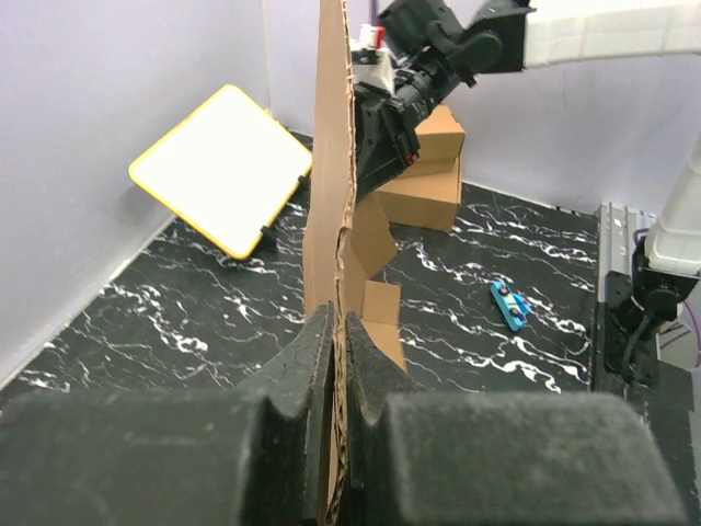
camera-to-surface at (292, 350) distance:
11 centimetres
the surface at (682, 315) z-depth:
67 centimetres
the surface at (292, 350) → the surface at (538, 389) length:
56 centimetres
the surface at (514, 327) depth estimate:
63 centimetres
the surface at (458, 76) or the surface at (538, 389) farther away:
the surface at (538, 389)
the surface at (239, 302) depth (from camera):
64 centimetres
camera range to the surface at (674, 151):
73 centimetres
